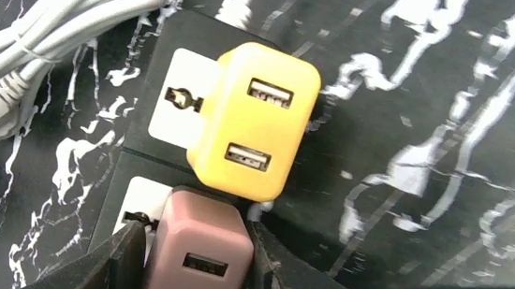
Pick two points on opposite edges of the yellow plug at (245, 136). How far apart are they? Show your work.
True size ~ 4.4 cm
Endpoints: (226, 191), (277, 51)
Size in pixels = sqrt((277 - 226)**2 + (191 - 51)**2) = 149 px
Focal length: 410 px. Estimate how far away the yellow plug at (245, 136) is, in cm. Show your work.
Distance = focal length * true size / size in pixels = 410 * 4.4 / 149 = 12.1 cm
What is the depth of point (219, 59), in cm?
14.1
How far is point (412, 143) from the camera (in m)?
0.15
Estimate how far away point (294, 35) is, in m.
0.18
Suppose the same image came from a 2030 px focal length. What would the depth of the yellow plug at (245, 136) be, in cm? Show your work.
Distance = focal length * true size / size in pixels = 2030 * 4.4 / 149 = 59.9 cm
